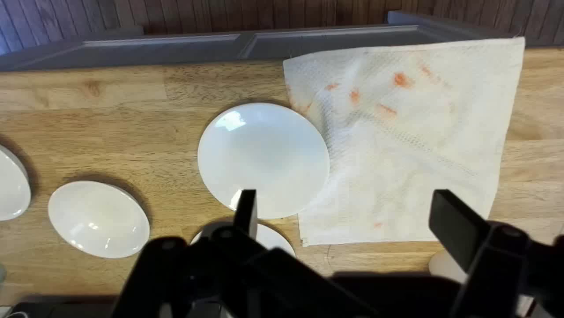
The depth of pixel (496, 86) is 37.5 centimeters.
The depth of the stained towel near (410, 141) is 41.2 centimeters.
The depth of pixel (275, 116) is 39.5 centimeters.
